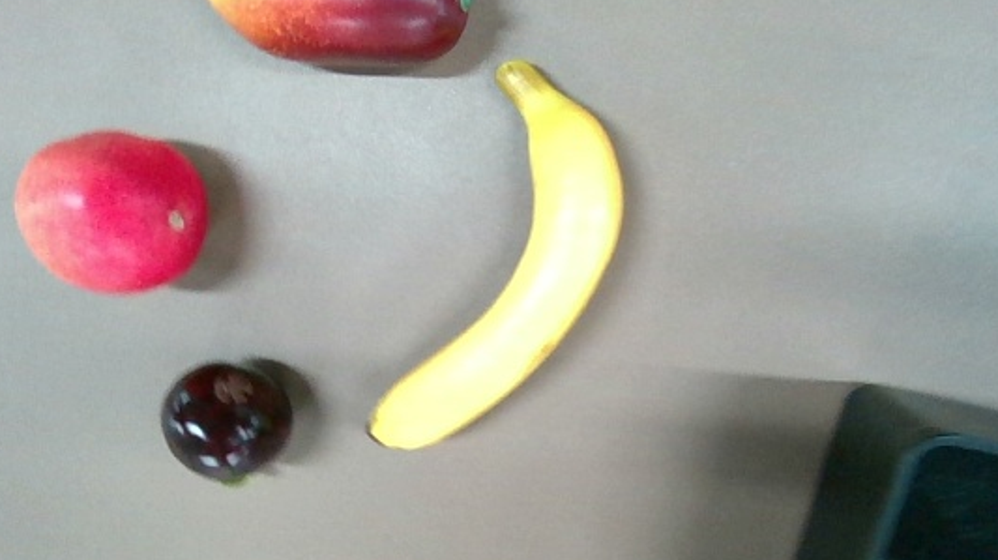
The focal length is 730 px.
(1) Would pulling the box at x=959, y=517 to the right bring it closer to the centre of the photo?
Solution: No
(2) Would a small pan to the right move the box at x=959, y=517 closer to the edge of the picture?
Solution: No
